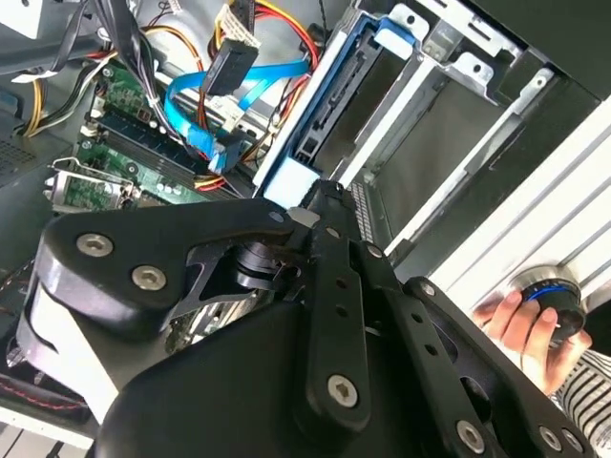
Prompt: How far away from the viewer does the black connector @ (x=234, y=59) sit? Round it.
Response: 15 centimeters

